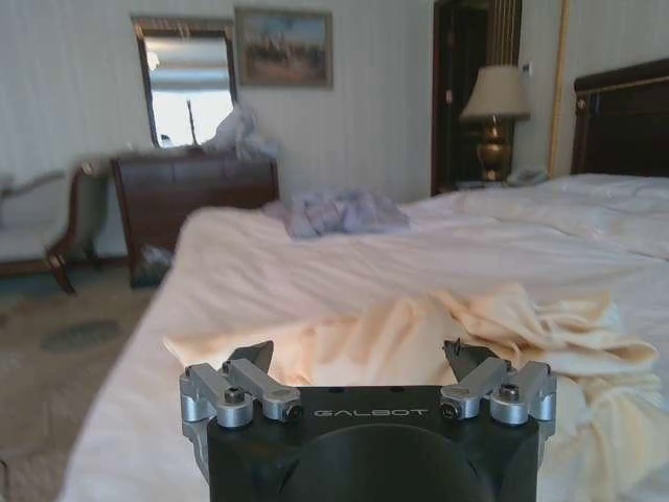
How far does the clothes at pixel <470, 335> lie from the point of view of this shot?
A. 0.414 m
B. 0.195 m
A
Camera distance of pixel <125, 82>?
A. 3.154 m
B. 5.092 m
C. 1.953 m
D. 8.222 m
A
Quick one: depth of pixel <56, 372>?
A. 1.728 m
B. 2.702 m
A
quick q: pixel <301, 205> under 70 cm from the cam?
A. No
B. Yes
A
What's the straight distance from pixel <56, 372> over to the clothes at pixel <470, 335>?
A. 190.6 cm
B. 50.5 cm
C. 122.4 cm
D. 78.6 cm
A
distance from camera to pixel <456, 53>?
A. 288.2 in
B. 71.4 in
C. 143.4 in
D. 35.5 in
C
